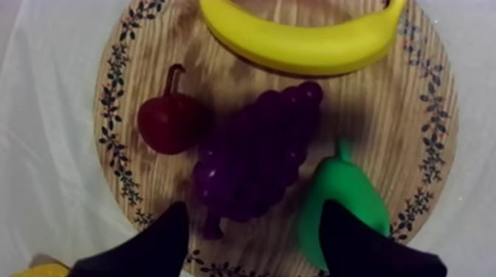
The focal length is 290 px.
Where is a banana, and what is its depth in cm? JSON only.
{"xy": [302, 41], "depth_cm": 19.0}
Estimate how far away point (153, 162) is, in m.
0.257
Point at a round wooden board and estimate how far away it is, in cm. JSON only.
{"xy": [129, 184], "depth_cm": 26.2}
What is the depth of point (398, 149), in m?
0.210
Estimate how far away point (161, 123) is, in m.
0.201
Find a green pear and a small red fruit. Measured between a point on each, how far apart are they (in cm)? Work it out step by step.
Green pear: at (348, 185), depth ~ 19.0 cm
Small red fruit: at (170, 121), depth ~ 20.2 cm
Offset across the image ~ 13.3 cm
Depth offset = 20.2 - 19.0 = 1.2 cm
Straight-line distance = sqrt(offset across the image**2 + depth offset**2) = sqrt(13.3**2 + 1.2**2) = 13.4 cm
